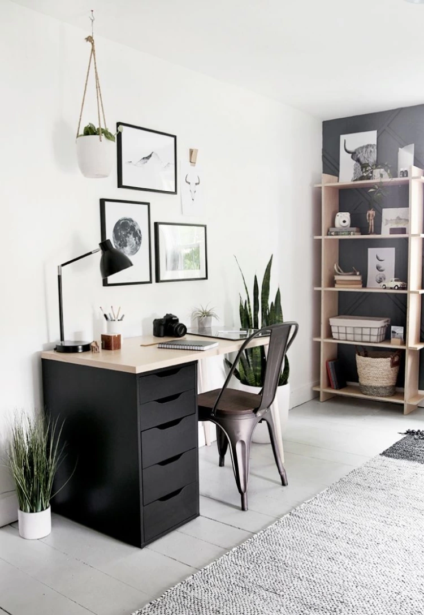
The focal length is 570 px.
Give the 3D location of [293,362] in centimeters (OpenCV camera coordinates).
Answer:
(67, 45, 465)

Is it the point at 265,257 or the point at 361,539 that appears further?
the point at 265,257

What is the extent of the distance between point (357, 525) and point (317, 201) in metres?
3.04

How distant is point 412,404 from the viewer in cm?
435

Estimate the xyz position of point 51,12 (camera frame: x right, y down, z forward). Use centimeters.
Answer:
(-76, -139, 268)

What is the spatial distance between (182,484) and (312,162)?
317cm

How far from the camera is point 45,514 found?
2.52 metres

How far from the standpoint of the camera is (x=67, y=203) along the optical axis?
2861 millimetres

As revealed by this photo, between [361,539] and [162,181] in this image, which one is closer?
[361,539]

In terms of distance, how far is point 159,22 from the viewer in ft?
9.25

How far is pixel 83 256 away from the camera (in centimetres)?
267

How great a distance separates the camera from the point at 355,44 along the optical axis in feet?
10.4

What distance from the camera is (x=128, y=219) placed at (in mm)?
3178

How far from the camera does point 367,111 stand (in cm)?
463

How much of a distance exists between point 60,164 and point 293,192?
2263 mm

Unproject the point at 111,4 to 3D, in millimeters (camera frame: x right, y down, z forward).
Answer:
(-461, -1384, 2604)

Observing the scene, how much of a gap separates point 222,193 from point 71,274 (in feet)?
4.56

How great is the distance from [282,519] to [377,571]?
1.73ft

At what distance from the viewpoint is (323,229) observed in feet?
15.4

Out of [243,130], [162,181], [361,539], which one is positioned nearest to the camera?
[361,539]

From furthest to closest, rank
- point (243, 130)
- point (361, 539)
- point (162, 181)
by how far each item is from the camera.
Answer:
point (243, 130) → point (162, 181) → point (361, 539)

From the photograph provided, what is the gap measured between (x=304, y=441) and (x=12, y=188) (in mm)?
2378
